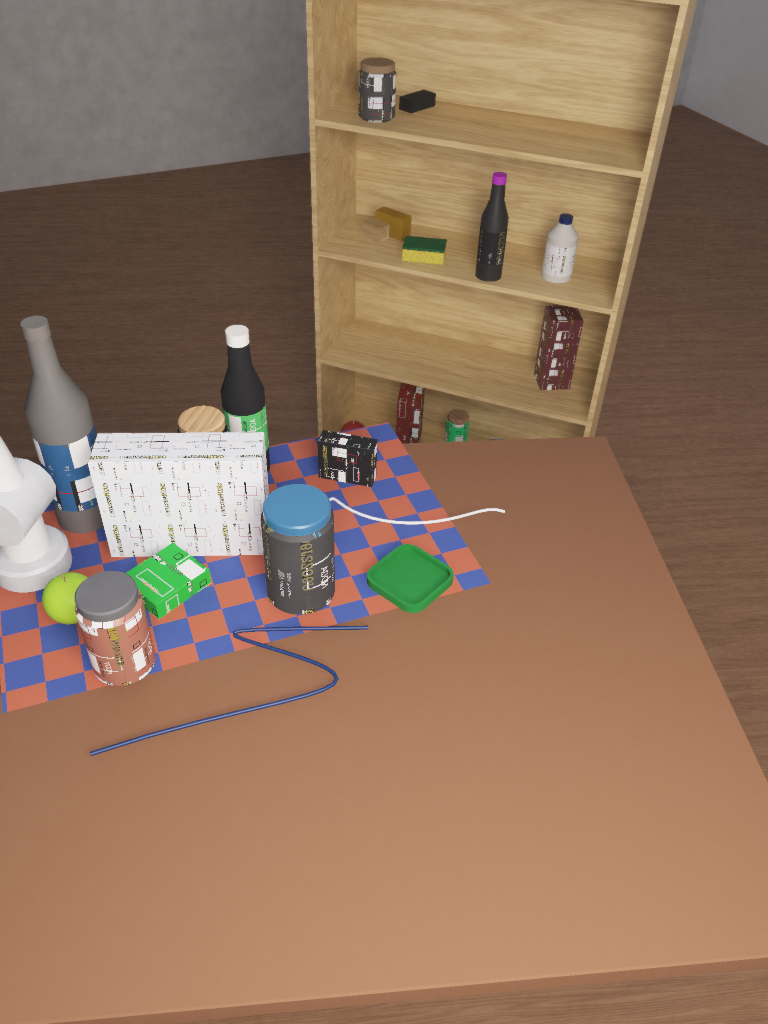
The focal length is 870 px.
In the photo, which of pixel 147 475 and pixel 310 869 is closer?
pixel 310 869

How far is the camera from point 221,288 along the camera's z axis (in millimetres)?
3184

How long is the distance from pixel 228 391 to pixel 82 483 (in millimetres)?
226

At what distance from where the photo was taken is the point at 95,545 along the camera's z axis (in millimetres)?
1167

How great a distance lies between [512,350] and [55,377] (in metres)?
1.493

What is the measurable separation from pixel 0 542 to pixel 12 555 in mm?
36

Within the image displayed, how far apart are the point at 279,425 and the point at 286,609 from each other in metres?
1.550

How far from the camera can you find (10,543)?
3.438 ft

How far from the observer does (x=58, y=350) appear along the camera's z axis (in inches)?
111.81

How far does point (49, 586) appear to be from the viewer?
103.7cm

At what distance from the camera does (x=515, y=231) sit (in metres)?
2.111

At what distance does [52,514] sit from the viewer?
1.210 m

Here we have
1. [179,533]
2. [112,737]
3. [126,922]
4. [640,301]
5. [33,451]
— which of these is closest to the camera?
[126,922]

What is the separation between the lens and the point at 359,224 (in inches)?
86.01

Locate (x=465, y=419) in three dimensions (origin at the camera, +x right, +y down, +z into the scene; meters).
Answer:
(0.227, -0.258, 2.430)

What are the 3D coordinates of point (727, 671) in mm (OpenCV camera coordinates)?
(762, 354, 1933)

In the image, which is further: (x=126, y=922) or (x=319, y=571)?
(x=319, y=571)
